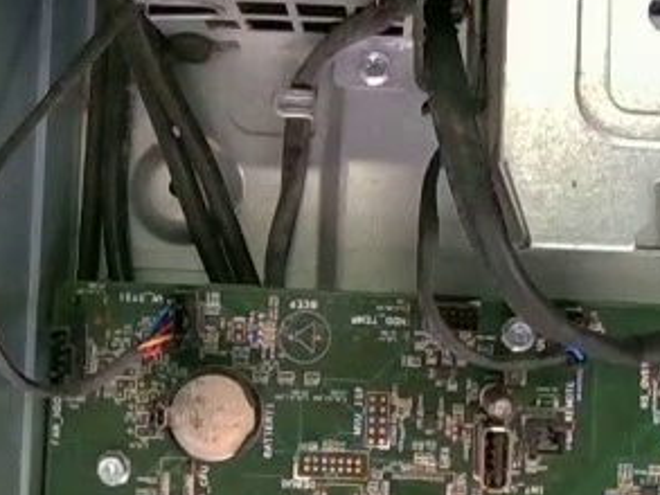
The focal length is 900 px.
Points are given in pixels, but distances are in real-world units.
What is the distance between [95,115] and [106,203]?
0.022 meters

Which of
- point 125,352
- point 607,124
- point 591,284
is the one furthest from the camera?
point 591,284

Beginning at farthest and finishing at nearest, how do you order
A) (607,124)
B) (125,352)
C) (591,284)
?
(591,284) → (125,352) → (607,124)

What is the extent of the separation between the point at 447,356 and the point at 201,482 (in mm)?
65

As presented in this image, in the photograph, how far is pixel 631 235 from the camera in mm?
129

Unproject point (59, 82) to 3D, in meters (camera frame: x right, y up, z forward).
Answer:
(-0.057, 0.035, 0.193)

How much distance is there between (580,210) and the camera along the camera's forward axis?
0.424 ft

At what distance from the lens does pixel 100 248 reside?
0.229 metres

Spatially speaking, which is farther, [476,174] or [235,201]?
[235,201]

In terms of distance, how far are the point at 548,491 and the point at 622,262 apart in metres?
0.060

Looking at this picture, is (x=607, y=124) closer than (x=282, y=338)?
Yes

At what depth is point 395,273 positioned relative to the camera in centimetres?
22.4

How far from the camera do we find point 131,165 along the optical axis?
9.13 inches

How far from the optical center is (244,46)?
0.232 m

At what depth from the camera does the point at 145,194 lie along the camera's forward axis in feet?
0.759

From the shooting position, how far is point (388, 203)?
22.5 cm

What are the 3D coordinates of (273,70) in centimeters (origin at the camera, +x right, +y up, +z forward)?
(-1.4, 4.5, 23.2)

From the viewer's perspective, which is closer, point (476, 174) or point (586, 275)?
point (476, 174)

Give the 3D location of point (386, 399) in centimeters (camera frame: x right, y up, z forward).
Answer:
(1.3, -3.6, 21.0)

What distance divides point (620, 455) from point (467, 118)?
107 mm

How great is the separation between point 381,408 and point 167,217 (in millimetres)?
73

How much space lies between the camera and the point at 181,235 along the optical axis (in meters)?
0.230

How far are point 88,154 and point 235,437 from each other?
8.1cm
